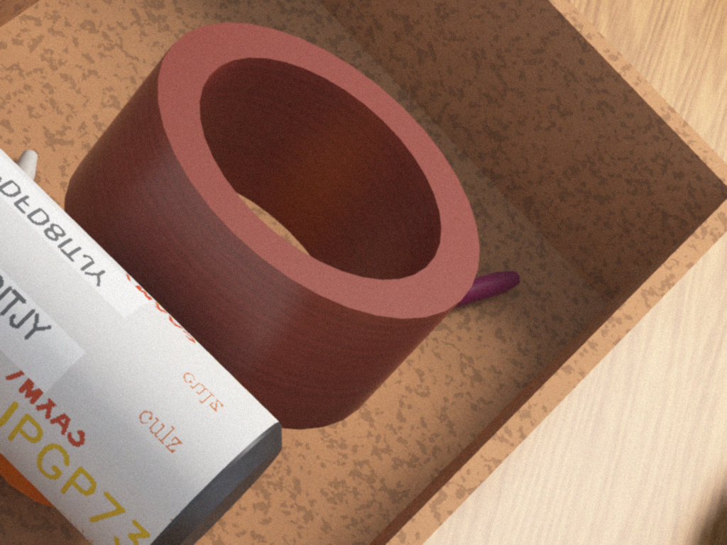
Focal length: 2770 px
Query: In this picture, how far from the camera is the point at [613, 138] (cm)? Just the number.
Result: 84.8
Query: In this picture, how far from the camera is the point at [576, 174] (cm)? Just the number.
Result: 86.5
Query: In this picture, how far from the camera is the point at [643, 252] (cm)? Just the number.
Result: 86.6
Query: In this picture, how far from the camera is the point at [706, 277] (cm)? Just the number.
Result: 91.7
